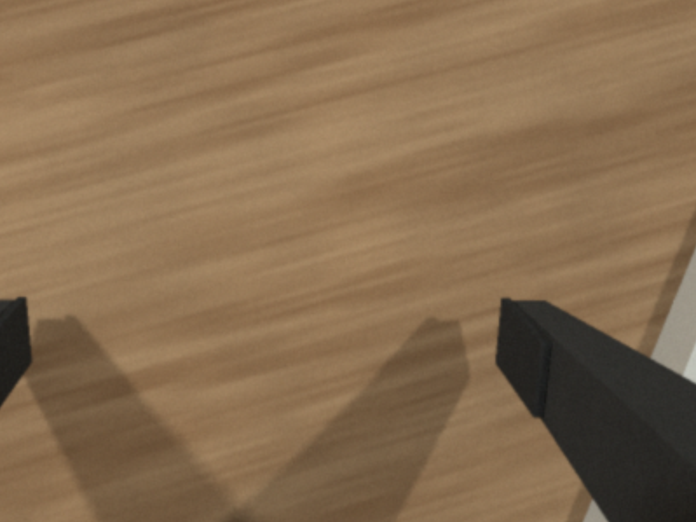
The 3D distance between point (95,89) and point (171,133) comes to 2 cm.
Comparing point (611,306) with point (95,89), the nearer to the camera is point (95,89).
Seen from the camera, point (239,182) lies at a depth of 16 cm.
